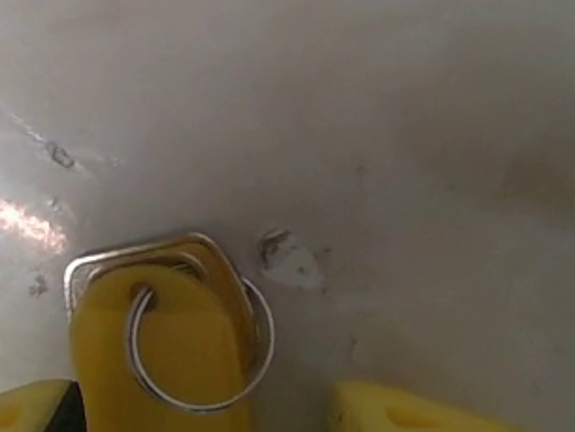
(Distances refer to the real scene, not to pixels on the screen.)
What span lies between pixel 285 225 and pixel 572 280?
0.03m

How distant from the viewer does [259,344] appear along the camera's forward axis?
96mm

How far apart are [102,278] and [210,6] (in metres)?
0.04

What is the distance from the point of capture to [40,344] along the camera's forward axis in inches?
3.89

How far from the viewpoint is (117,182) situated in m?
0.09

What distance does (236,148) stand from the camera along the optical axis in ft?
0.29

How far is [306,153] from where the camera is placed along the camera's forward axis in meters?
0.09

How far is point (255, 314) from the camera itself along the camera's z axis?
0.10 meters

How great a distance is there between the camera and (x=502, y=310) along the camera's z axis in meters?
0.09

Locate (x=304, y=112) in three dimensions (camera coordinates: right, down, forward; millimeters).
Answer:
(2, -12, 87)

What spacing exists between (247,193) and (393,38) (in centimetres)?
2.5

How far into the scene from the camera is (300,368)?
0.315ft

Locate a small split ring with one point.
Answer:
(200, 408)

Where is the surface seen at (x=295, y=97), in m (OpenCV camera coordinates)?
(0.001, -0.014, 0.087)

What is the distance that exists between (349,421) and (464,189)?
0.03 metres
